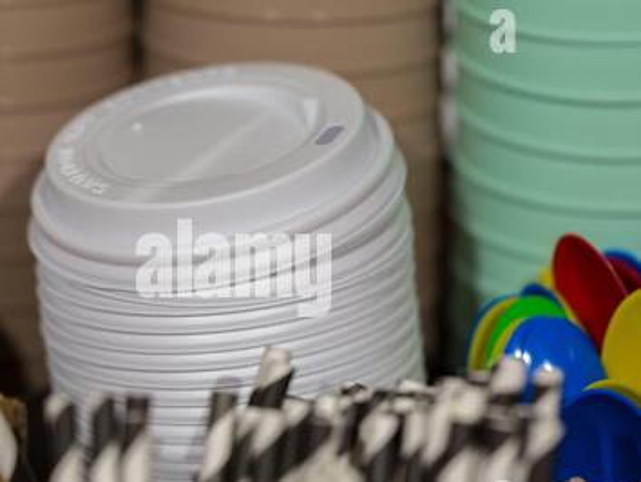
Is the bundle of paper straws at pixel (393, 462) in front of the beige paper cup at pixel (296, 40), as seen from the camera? Yep
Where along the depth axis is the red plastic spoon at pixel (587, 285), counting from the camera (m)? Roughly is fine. 0.61 m
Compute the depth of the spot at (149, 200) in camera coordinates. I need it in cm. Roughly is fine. 58 cm
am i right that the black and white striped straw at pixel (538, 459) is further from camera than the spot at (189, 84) Nope
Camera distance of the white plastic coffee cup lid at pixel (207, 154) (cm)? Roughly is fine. 61 cm
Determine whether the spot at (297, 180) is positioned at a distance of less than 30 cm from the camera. Nope
